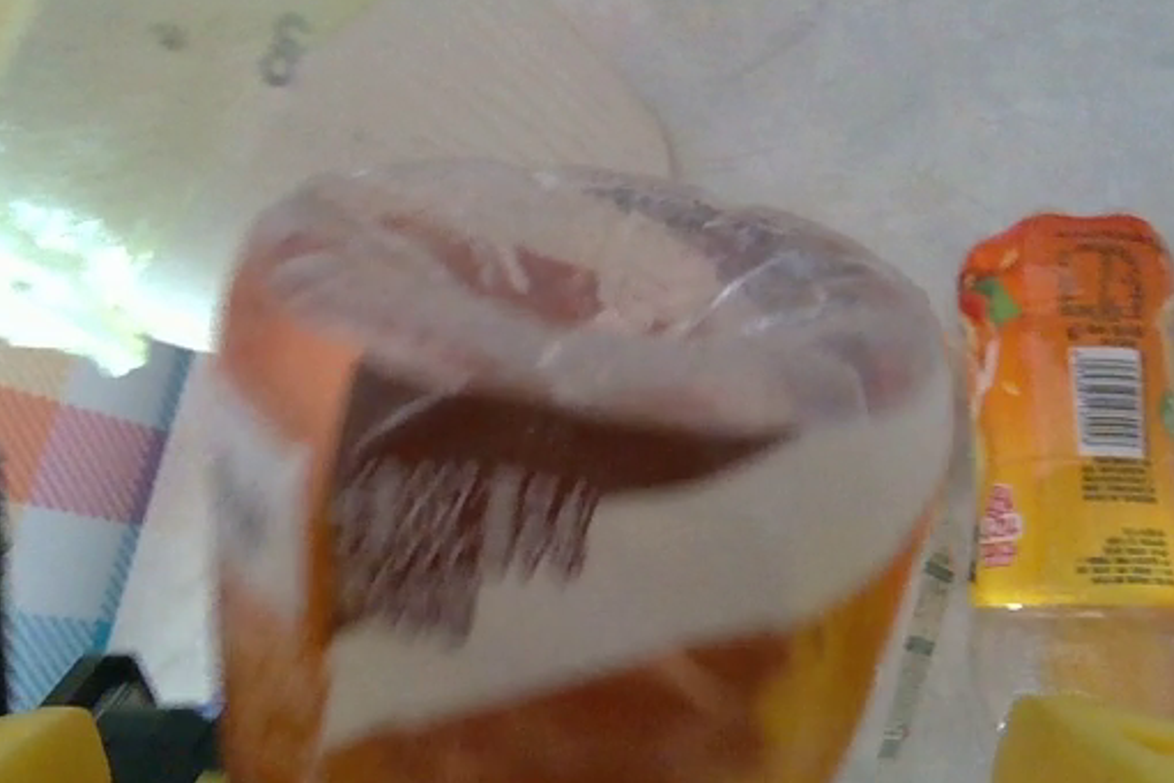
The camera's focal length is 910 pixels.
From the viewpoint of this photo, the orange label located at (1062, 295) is 0.277 m away.
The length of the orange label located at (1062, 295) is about 0.119 m.
